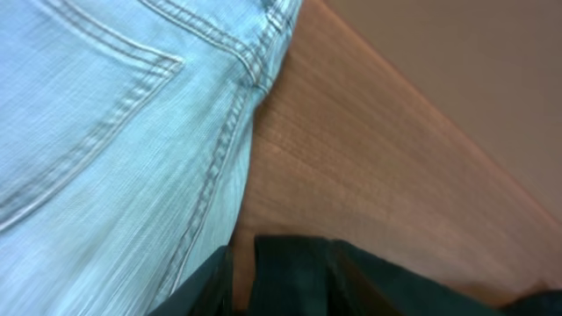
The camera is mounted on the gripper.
The vertical component of the cloth at pixel (x=137, y=78)'s offset from the gripper axis, in the wrist image, is 0.045 meters up.
In the pointing direction, the distance still to close between the jaws and the cloth at pixel (x=137, y=78) is 0.077 meters.
The side of the gripper that the cloth at pixel (x=137, y=78) is on is the left.
